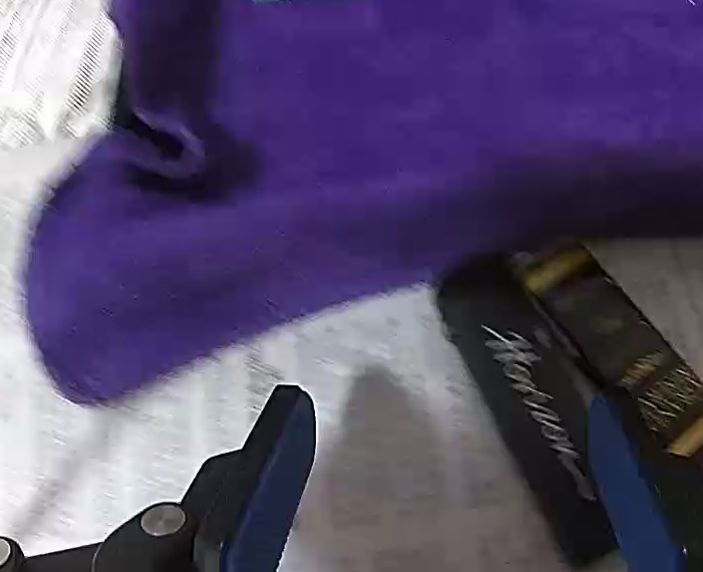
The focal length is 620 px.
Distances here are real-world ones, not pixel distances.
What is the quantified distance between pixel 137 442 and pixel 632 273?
0.454ft

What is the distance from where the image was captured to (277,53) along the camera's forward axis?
197mm

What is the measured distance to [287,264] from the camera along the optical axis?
0.453ft

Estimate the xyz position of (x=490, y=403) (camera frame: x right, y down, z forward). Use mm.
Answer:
(32, 28, 139)

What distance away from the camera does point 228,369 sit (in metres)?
0.154

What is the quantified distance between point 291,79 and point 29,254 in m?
0.100

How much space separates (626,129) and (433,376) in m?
0.099

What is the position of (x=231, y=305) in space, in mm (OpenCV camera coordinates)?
(-29, 5, 145)

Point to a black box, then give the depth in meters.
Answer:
(563, 379), 0.135 meters

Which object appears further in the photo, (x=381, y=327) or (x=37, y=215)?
(x=381, y=327)

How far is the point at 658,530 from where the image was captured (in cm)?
7.3

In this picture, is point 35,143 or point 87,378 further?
point 35,143

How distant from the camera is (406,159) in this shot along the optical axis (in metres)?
0.172

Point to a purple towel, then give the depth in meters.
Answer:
(512,108), 0.179 meters

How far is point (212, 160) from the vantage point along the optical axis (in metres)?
0.167

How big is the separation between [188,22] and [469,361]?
0.477 feet

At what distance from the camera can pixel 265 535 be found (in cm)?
9.0

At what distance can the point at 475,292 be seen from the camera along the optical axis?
0.146m

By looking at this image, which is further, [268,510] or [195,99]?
[195,99]
